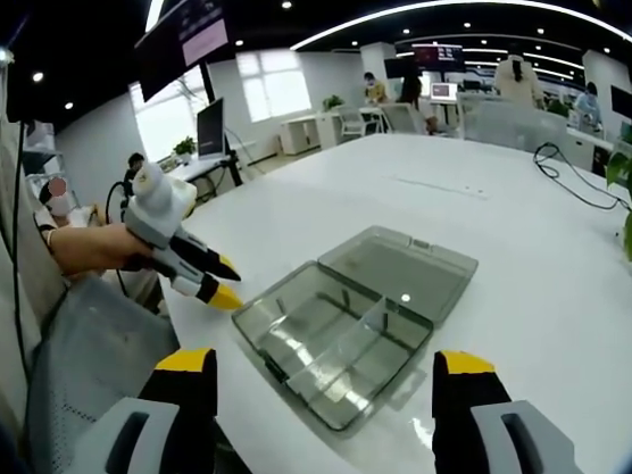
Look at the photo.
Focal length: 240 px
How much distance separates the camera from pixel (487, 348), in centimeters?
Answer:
Looks like 17.1cm.
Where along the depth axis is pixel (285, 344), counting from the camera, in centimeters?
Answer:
That's 23.8cm.
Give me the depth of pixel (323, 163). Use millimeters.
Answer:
Close to 847mm.
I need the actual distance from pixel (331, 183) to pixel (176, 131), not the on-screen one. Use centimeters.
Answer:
Straight line: 458.0cm.
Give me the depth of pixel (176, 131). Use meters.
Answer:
Roughly 3.765m from the viewpoint.
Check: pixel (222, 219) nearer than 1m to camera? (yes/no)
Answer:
Yes.
